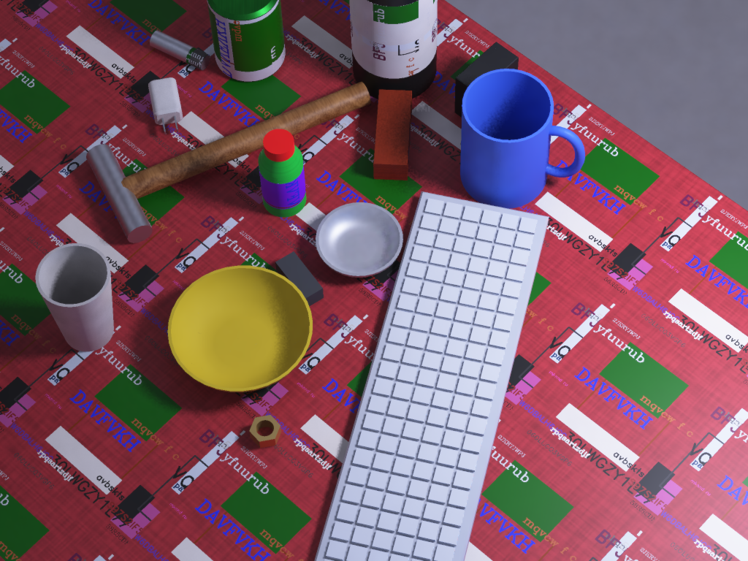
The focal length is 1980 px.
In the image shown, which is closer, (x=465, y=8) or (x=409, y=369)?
(x=409, y=369)

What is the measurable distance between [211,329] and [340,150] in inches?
9.67

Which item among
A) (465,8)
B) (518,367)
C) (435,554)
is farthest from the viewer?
(465,8)

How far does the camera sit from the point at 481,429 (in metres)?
1.841

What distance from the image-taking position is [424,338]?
1.893m

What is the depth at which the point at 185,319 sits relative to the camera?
6.259 ft

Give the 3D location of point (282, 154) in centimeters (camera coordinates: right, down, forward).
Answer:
(-8.8, -12.1, 190.7)

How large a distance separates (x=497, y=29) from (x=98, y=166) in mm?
1272

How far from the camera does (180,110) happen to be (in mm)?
2036

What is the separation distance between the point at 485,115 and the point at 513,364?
26.3 centimetres

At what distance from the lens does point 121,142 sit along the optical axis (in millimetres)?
2041

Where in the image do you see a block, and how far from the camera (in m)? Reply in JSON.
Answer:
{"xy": [392, 134], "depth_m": 2.004}

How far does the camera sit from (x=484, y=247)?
1945 mm

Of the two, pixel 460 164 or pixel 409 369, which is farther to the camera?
pixel 460 164

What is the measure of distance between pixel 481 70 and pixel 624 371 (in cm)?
34.5

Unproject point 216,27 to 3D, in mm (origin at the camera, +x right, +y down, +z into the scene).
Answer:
(-160, -257, 2015)

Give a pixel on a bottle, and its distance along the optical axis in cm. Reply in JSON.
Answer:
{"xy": [282, 174], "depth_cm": 192.7}

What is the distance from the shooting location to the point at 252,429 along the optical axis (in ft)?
6.069

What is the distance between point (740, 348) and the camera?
1.900 meters
